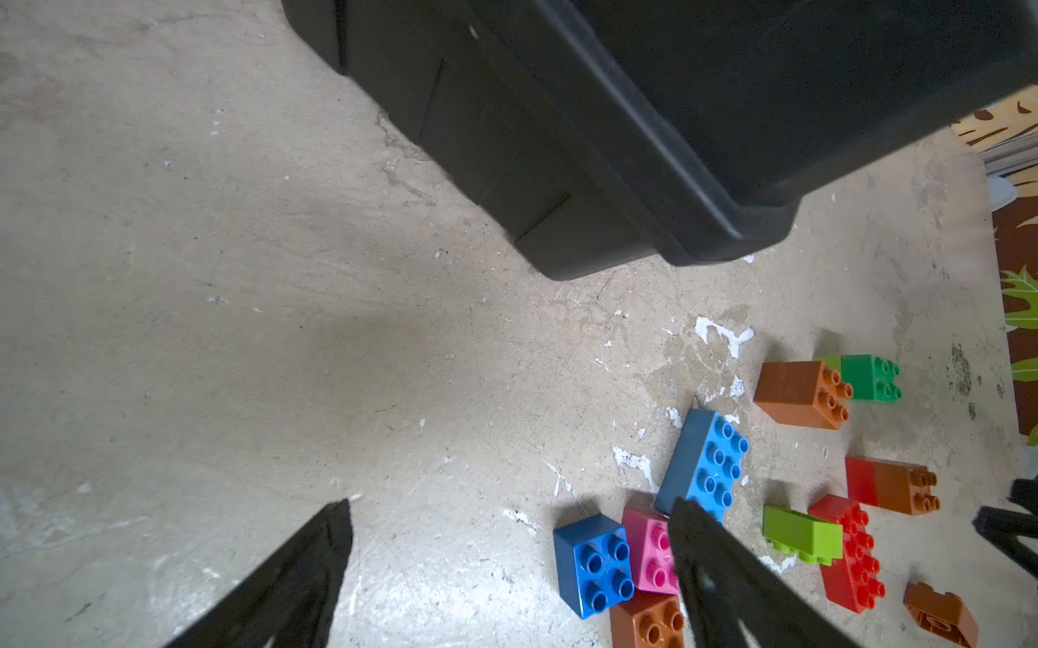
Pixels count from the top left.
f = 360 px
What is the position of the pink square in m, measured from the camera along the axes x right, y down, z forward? (0.069, 0.120, 0.181)
